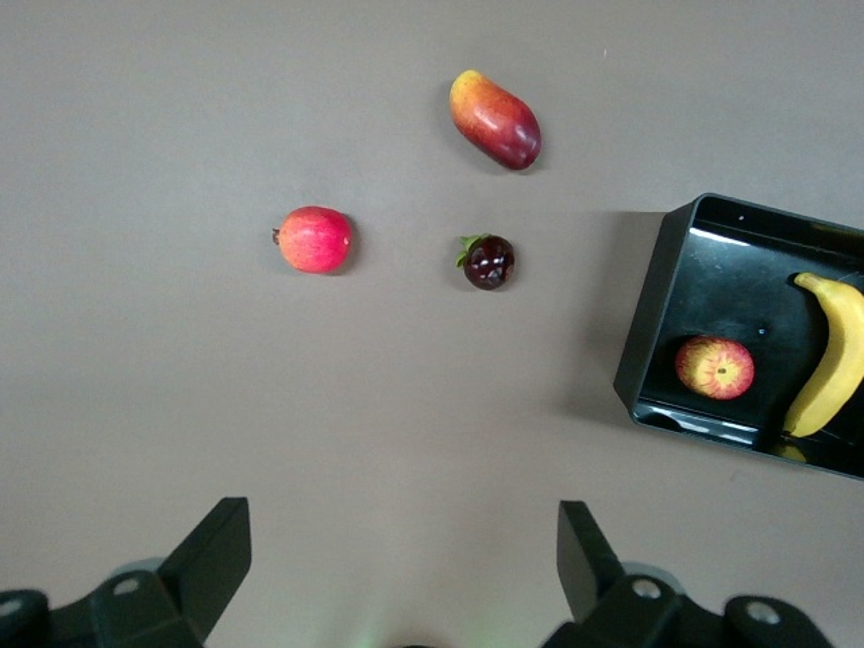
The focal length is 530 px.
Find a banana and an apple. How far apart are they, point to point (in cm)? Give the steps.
Banana: at (832, 358), depth ≈ 59.4 cm
Apple: at (714, 367), depth ≈ 56.1 cm
Offset across the image ≈ 15.3 cm
Depth offset = 59.4 − 56.1 = 3.3 cm
Distance = √(offset across the image² + depth offset²) = √(15.3² + 3.3²) = 15.7 cm
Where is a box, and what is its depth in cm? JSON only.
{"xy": [650, 339], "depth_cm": 53.7}
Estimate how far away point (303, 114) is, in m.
0.609
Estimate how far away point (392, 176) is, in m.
0.614
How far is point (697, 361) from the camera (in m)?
0.566
